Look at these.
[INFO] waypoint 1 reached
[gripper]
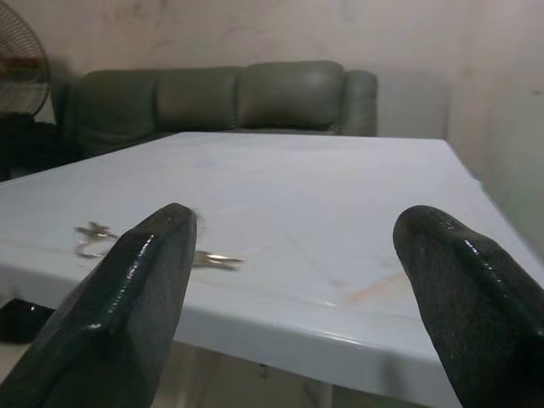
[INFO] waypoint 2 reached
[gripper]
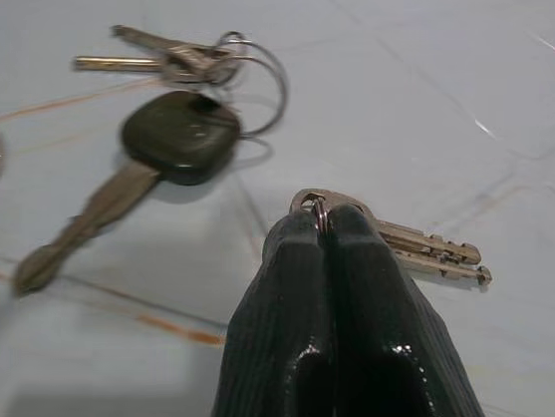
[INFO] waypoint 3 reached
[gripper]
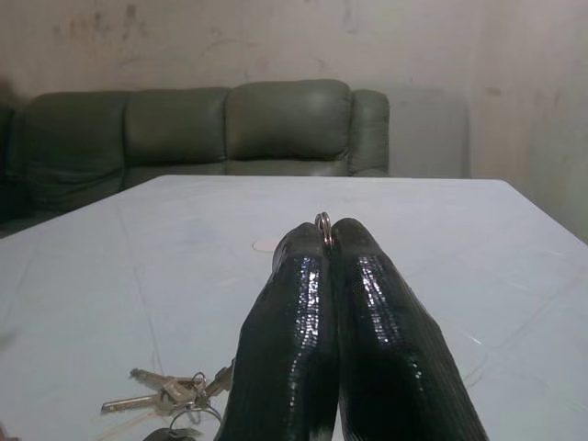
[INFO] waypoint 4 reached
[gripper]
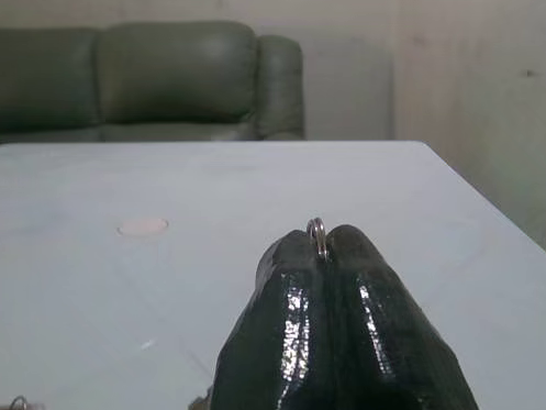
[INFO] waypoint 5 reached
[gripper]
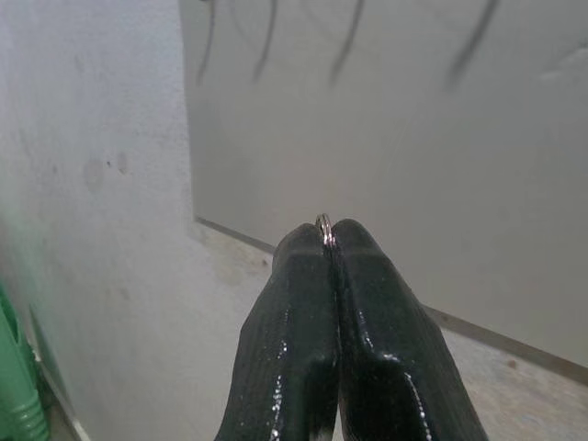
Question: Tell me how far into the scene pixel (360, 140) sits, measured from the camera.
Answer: About 187 mm

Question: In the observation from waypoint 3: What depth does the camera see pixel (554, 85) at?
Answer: About 915 mm

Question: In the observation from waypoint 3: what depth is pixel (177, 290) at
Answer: About 365 mm

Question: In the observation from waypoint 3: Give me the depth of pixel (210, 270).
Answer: About 402 mm

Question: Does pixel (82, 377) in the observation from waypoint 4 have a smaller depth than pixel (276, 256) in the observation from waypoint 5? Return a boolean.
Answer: False

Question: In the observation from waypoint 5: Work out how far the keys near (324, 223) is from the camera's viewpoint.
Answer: About 98 mm

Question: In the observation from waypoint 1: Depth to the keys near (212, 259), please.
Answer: About 314 mm

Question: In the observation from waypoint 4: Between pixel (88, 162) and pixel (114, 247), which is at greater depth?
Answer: Pixel (88, 162)

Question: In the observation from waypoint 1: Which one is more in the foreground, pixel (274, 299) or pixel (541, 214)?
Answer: Pixel (274, 299)

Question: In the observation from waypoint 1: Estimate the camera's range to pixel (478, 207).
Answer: About 416 mm

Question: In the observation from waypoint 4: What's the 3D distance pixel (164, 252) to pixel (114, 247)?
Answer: About 48 mm

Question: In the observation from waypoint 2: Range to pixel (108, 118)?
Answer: About 133 mm

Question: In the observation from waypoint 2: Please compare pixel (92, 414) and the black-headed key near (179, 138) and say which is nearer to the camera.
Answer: Pixel (92, 414)

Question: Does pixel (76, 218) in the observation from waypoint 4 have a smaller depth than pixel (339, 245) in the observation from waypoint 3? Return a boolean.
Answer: False

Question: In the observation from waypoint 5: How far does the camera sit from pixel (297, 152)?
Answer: About 218 mm

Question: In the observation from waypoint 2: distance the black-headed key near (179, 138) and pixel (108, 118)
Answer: About 33 mm

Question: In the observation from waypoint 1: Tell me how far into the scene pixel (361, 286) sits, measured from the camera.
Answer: About 270 mm

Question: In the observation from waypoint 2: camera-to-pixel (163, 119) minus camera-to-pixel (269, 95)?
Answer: About -28 mm

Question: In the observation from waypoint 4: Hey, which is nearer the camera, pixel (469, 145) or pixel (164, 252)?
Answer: Pixel (164, 252)

